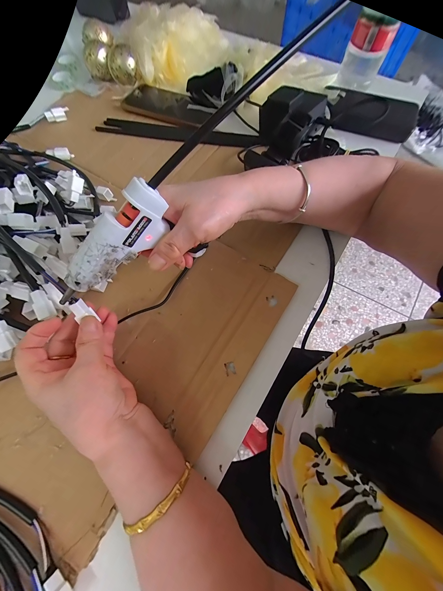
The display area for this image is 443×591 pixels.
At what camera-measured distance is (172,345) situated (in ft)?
0.866

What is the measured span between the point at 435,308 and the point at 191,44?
0.624 meters

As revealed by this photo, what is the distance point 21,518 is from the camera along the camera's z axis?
0.207 meters

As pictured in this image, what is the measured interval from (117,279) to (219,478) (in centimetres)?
24.6

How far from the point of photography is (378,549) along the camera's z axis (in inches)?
5.67

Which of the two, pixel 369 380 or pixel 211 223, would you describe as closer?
pixel 211 223

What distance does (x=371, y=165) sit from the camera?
0.248 m

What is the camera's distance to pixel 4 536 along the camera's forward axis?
20.0 centimetres

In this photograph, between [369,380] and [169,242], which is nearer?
[169,242]

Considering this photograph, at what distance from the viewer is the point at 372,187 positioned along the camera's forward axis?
247 millimetres

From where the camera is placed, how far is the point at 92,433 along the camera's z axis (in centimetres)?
17.1

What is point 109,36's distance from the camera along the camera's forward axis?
473 millimetres

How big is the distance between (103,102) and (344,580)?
27.06 inches

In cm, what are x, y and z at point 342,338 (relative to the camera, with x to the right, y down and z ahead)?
(53.6, 19.3, 102.0)

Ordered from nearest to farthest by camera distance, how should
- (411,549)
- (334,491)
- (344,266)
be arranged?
(411,549)
(334,491)
(344,266)

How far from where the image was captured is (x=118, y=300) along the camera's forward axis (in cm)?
28.7

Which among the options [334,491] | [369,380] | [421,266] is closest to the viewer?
[334,491]

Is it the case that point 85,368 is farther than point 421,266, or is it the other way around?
point 421,266

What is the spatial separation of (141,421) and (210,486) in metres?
0.089

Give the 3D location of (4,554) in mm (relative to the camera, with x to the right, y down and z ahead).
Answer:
(-186, 223, 197)

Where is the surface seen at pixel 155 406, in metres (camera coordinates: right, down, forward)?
(-0.069, 0.117, 0.240)

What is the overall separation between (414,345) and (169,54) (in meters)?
0.616

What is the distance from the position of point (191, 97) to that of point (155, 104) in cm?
9.7
